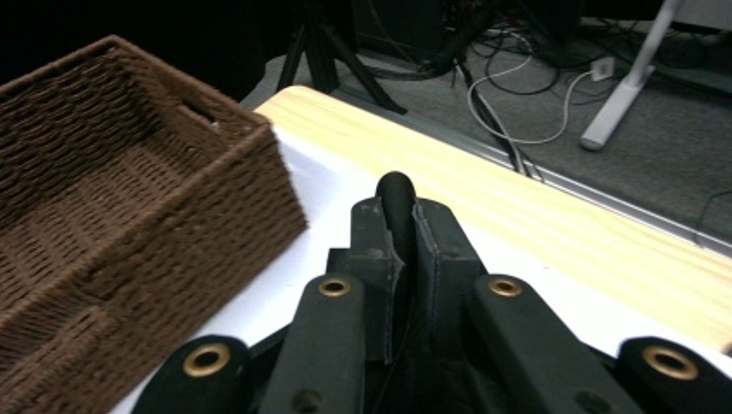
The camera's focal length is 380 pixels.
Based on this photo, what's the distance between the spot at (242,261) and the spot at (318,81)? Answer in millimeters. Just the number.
1328
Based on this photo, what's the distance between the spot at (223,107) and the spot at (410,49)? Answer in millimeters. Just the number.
1388
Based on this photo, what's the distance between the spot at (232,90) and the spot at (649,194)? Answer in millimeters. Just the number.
1421
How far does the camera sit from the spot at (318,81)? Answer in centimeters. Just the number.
150.3
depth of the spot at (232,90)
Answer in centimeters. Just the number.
140.5
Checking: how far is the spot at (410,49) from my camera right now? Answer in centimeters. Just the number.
152.0
